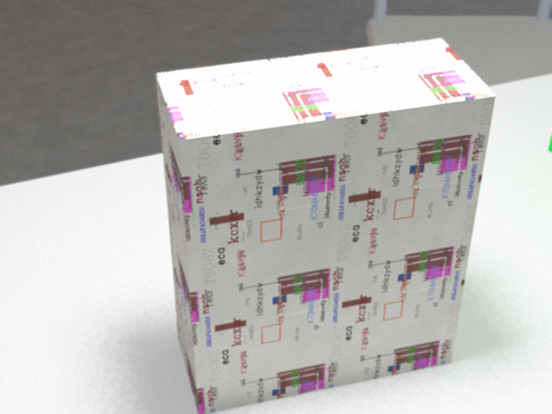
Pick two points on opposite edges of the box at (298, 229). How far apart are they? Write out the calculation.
Actual size ~ 16.8 cm
Opposite edges: (170, 245), (476, 207)
Size in the image = sqrt((476 - 170)**2 + (245 - 207)**2) = 308 px
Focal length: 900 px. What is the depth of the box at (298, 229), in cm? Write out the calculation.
Depth = focal length * actual size / size in the image = 900 * 16.8 / 308 = 49.1 cm
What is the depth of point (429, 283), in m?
0.503
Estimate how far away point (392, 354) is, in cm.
53.0
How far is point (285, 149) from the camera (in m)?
0.425
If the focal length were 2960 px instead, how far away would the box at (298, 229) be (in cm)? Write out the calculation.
Depth = focal length * actual size / size in the image = 2960 * 16.8 / 308 = 161.5 cm
